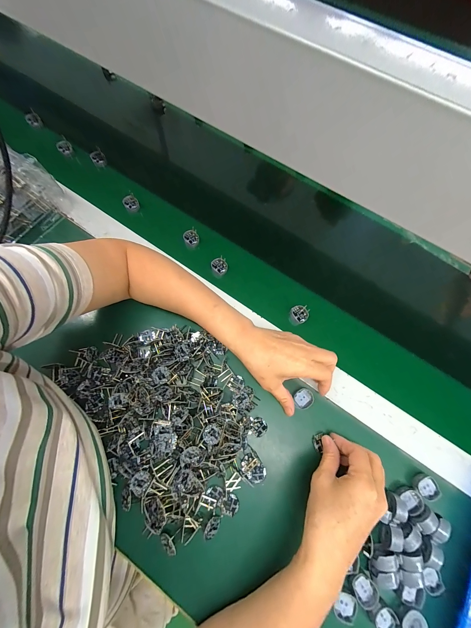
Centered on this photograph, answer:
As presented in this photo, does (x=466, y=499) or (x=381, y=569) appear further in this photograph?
(x=466, y=499)

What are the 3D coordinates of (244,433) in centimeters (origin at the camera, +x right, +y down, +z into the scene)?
(1.2, 16.2, 32.2)

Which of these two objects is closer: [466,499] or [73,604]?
[73,604]

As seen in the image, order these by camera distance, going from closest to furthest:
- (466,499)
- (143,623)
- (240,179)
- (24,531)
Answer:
(24,531) → (466,499) → (143,623) → (240,179)

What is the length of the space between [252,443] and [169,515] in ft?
0.417

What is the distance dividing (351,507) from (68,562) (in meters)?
0.277

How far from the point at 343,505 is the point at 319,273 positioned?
2.464 ft

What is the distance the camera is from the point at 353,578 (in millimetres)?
275

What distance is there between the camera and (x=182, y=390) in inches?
12.91

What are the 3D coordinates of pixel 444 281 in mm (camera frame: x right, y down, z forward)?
(642, -100, 734)

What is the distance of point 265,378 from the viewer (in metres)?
0.304

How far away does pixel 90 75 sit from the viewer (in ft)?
2.242

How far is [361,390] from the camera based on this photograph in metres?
0.357

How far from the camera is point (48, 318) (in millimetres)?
246

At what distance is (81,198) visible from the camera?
444 millimetres

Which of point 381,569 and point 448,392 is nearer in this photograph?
point 381,569

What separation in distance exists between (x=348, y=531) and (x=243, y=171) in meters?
0.976

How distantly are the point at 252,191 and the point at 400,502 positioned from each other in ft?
3.206

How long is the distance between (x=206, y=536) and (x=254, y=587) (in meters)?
0.071

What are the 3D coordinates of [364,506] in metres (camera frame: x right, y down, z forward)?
(0.128, 0.191, 0.237)

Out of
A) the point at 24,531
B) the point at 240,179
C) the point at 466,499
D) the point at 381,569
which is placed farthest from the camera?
the point at 240,179

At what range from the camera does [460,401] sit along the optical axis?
0.374 m

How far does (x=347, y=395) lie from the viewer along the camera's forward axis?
0.352 metres
